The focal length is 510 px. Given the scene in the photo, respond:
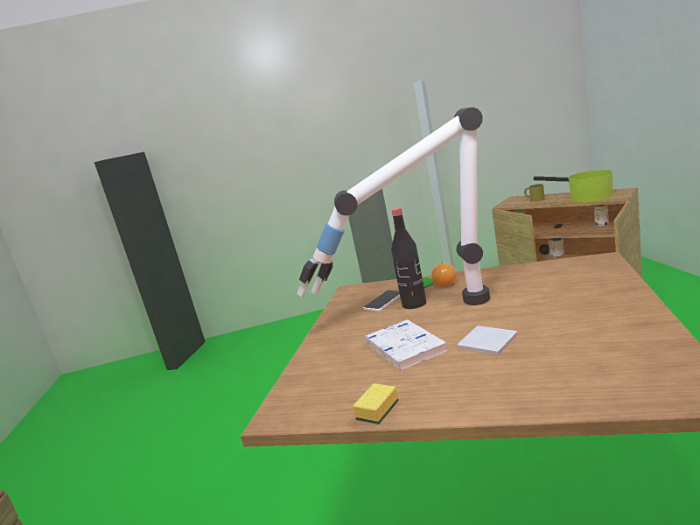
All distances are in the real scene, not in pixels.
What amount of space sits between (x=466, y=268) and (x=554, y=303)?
9.76 inches

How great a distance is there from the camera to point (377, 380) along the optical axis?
116.4 cm

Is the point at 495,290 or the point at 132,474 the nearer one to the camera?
the point at 495,290

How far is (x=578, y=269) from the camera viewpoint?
153.8 cm

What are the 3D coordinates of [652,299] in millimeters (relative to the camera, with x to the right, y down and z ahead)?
(750, 92, 1254)

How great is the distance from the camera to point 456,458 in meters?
2.17

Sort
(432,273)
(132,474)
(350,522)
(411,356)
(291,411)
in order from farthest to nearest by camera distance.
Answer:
(132,474), (350,522), (432,273), (411,356), (291,411)

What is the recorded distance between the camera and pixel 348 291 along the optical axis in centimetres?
178.0

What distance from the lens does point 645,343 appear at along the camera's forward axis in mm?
1075

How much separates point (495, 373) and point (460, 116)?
25.60 inches

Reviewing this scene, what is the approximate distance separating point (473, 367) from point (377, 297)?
1.918 ft

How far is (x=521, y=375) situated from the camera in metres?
1.06

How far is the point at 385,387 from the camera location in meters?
1.06

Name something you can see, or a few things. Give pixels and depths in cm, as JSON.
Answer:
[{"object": "phone", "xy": [382, 301], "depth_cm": 160.1}, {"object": "tile", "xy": [487, 339], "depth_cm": 121.6}, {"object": "bottle", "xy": [407, 265], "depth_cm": 147.5}, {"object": "sponge", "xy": [375, 403], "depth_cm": 100.9}]

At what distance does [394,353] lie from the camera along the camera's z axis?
1224 millimetres

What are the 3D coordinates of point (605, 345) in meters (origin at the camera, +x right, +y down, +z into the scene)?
(0.556, 0.180, 1.102)

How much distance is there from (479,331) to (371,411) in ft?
1.34

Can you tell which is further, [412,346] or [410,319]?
[410,319]
